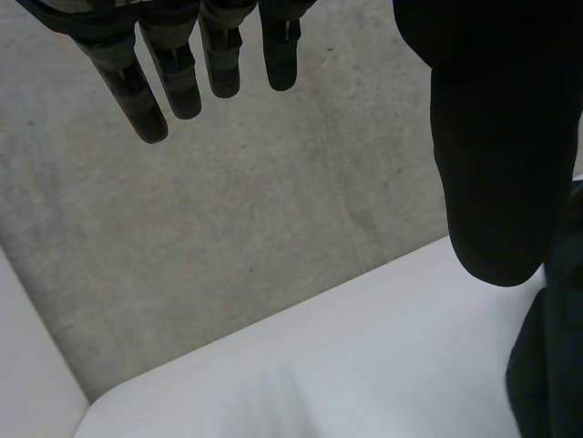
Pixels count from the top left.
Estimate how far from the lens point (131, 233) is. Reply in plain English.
624 mm.

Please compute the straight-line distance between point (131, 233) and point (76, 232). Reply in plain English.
About 89 mm, straight-line.

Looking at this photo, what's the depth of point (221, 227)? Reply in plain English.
Roughly 656 mm.

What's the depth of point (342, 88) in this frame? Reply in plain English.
Maybe 668 mm.

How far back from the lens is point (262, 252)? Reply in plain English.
Roughly 677 mm.

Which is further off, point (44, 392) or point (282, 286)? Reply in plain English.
I'd go with point (282, 286).

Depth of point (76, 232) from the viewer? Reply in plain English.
I'd estimate 605 mm.

